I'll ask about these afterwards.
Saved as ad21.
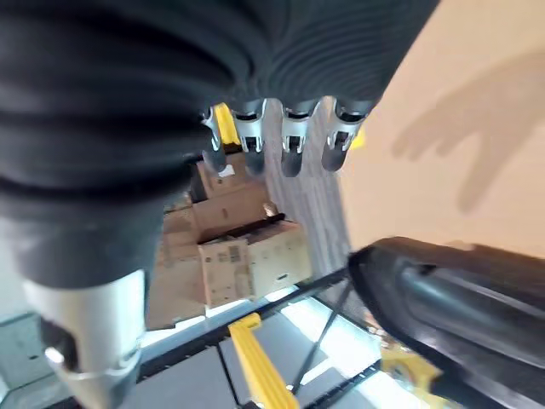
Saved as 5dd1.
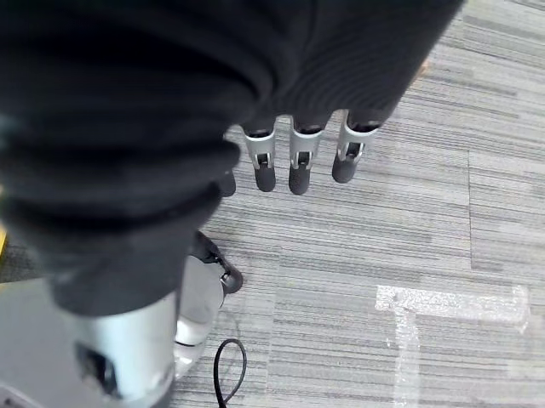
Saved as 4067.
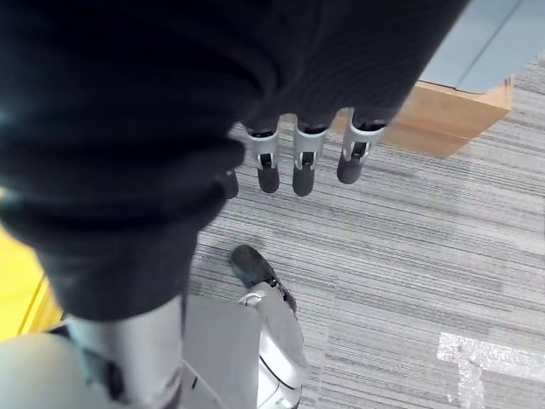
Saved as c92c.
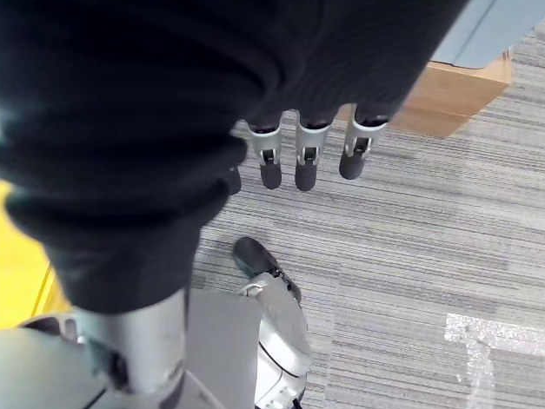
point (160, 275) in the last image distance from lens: 6.5 cm
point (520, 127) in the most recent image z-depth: 67.5 cm
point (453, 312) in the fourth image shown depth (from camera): 57.1 cm
